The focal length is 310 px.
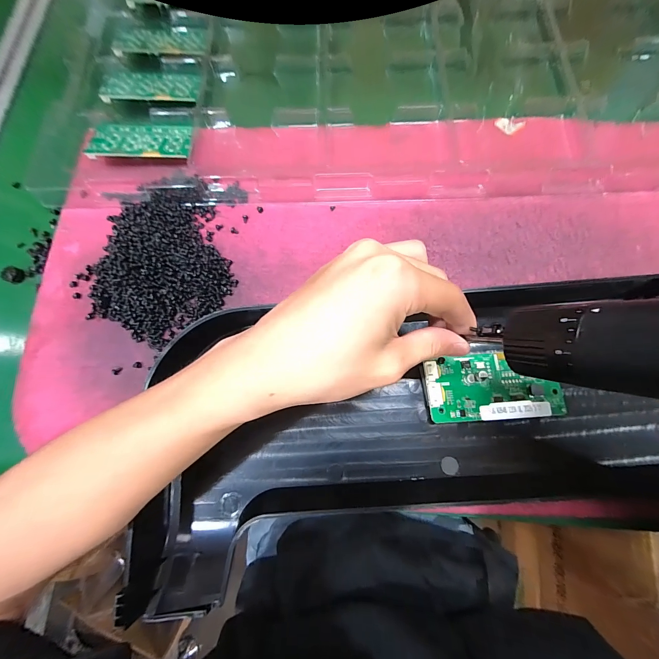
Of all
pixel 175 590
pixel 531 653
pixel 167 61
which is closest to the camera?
pixel 175 590

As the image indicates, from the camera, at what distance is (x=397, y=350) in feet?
0.52

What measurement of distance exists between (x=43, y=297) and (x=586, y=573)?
84.7 centimetres

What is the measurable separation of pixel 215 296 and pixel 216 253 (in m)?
0.04

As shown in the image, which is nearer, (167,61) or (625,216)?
(625,216)

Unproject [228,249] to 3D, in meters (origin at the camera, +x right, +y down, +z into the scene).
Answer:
(-0.089, -0.070, 0.274)

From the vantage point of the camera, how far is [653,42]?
0.31 meters

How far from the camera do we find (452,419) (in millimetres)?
222

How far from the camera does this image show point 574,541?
550 mm

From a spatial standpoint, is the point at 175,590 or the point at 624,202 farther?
the point at 624,202

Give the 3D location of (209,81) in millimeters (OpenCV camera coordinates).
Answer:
(-123, -253, 318)

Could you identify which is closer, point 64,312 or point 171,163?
point 64,312

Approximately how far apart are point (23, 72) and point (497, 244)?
1.744ft

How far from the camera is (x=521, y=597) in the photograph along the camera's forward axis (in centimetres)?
67.7

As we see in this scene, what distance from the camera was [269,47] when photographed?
0.34 metres

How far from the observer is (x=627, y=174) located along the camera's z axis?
0.27 m

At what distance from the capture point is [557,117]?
11.76 inches

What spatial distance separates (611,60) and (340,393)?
18.56 inches

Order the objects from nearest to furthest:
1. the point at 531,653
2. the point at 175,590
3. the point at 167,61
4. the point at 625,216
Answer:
the point at 175,590
the point at 531,653
the point at 625,216
the point at 167,61

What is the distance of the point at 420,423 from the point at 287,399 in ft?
0.41

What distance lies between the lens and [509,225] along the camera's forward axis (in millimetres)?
273

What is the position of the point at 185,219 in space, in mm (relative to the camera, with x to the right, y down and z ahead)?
(-128, -98, 278)

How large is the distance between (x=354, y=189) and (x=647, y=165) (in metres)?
0.26
